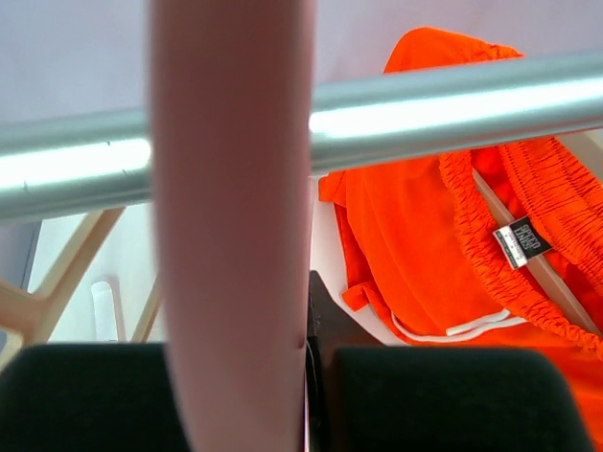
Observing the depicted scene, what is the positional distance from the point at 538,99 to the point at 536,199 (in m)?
0.185

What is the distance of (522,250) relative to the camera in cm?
27.3

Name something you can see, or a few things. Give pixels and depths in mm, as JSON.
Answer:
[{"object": "small black label", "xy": [521, 239], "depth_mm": 274}]

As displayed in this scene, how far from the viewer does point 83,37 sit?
42.4cm

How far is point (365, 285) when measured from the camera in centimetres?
58.6

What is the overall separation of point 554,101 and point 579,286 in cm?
20.5

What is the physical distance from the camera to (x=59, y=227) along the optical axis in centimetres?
61.9

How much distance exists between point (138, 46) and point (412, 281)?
1.387ft

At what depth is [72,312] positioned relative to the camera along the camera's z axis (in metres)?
0.561

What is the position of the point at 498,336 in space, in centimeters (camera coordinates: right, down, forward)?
(18.2, 10.2, 33.9)

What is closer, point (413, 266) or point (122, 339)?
point (413, 266)

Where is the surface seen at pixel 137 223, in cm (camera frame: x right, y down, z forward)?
(-27.7, -0.4, 63.0)

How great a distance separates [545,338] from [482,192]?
125mm

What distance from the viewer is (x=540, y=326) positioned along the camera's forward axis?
270 millimetres

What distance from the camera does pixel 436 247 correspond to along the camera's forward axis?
14.86 inches

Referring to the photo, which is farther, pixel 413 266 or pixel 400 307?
pixel 400 307

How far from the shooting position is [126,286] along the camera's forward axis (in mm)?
584

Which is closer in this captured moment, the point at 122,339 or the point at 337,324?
the point at 337,324
